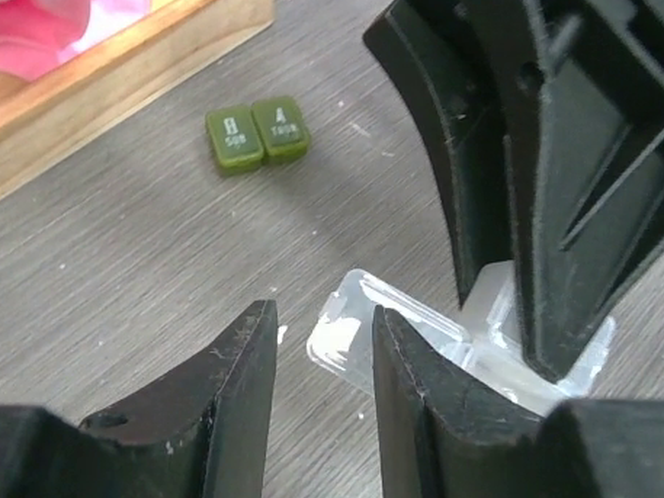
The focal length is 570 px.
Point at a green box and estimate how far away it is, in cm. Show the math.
Location: (279, 121)
Edge pixels: (273, 99), (292, 160)
Span in the image = √((292 − 273)² + (160 − 99)²) = 64 px
True span ≈ 4.1 cm
Depth = focal length × true span ÷ span in the image = 570 × 4.1 ÷ 64 = 36.5 cm
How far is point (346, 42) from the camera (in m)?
0.420
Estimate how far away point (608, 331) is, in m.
0.166
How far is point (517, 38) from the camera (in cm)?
14.5
